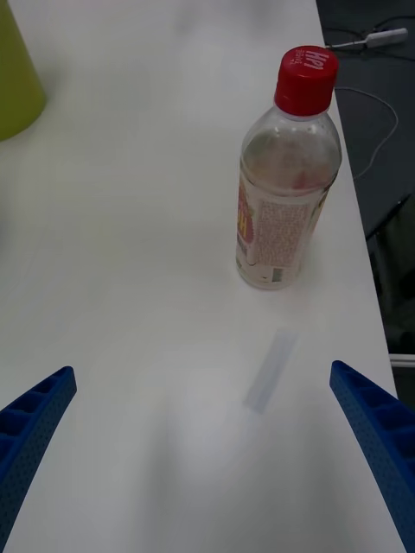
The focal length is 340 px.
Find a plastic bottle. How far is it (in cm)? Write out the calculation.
Position in the image: (286, 186)
Edges: (242, 148), (331, 184)
Size in the image = sqrt((331 - 242)^2 + (184 - 148)^2) = 96 px
Actual size ≈ 6.3 cm
Depth = focal length * actual size / size in the image = 340 * 6.3 / 96 = 22.3 cm
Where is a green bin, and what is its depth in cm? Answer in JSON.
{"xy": [15, 79], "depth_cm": 43.7}
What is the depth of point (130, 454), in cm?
28.1
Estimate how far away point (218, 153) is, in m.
0.436
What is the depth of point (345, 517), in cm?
25.5
